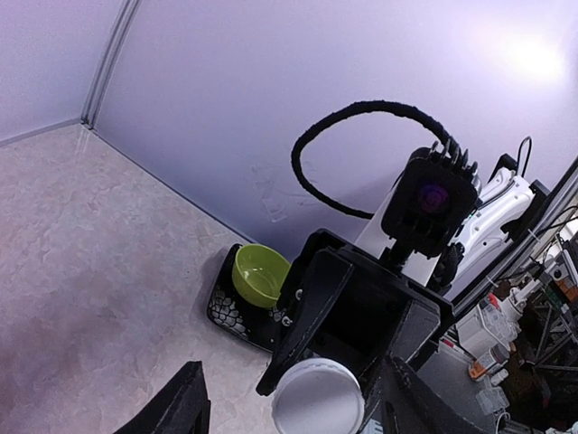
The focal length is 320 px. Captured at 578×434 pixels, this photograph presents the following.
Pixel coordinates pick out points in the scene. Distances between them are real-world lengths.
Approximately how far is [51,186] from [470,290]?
0.888m

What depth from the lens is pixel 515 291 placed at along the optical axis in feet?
3.577

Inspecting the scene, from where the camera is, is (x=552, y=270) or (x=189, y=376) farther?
(x=552, y=270)

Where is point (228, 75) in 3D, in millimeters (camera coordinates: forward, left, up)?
(592, 123, 285)

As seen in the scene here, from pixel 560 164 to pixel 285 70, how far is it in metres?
0.621

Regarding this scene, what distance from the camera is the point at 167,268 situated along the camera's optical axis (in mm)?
461

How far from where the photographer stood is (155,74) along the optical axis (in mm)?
617

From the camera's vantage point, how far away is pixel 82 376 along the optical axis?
26.4 centimetres

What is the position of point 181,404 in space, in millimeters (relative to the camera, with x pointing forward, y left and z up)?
(70, 28, -49)

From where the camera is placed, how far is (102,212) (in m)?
0.463

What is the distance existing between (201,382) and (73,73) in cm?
72.9

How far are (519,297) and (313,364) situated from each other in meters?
1.366

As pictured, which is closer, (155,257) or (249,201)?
(155,257)

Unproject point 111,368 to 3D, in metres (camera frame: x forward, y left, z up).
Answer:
(0.293, 0.201, -0.169)

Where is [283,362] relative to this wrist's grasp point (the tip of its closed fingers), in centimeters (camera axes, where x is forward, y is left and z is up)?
(2.6, 0.4, -0.8)

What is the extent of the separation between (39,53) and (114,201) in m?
0.334

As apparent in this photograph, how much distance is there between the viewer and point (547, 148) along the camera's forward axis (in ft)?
1.671

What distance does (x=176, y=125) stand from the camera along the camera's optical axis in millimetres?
657

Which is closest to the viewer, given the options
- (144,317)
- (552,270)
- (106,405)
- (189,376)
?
(189,376)

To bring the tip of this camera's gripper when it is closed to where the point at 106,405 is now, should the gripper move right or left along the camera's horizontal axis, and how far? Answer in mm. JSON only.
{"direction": "left", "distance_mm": 195}

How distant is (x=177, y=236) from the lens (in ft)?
1.738

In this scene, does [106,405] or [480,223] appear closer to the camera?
[106,405]

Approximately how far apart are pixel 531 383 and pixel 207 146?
3.542 meters

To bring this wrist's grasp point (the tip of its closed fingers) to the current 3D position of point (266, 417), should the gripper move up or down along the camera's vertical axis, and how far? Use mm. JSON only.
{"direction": "down", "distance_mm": 203}

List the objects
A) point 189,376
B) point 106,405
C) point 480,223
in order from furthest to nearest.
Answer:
point 480,223 > point 106,405 > point 189,376

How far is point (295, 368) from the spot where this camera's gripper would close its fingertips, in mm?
3

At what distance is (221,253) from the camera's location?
0.562 m
